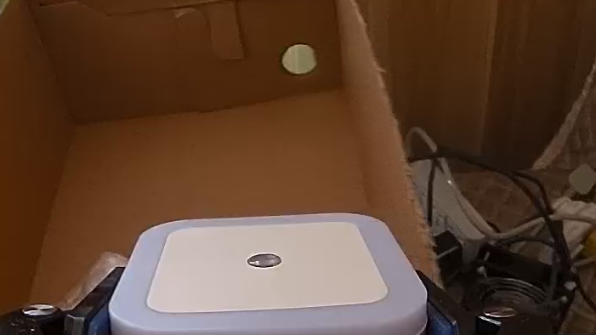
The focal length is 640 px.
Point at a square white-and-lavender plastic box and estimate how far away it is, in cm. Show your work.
Pixel: (243, 322)
Endpoints: (111, 330), (426, 316)
Span in the image = sqrt((426 - 111)^2 + (330 - 316)^2) = 315 px
Real span: about 5.4 cm
Depth = focal length * real span / span in the image = 640 * 5.4 / 315 = 11.0 cm
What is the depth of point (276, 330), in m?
0.100
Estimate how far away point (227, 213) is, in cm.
39.0
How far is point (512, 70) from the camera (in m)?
0.848
